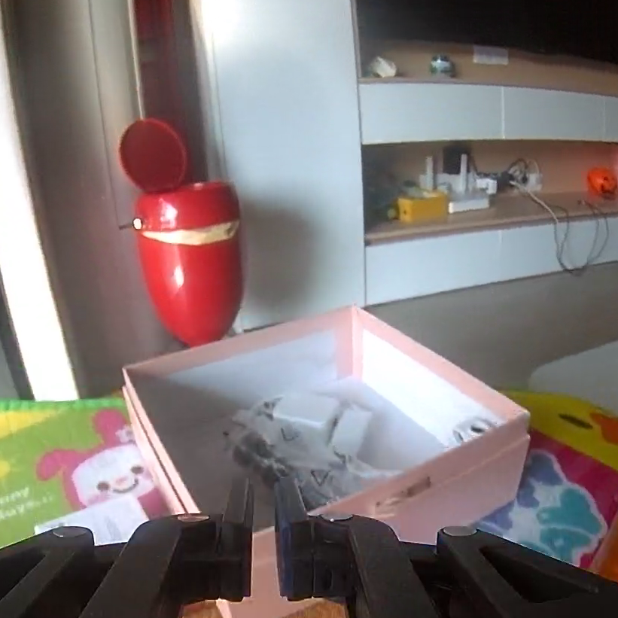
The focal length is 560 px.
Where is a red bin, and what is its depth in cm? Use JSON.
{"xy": [187, 226], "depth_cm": 120.4}
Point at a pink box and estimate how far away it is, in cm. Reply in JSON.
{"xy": [182, 399], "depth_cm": 42.4}
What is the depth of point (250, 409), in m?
0.447
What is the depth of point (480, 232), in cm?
191.7
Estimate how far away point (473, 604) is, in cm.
7.7
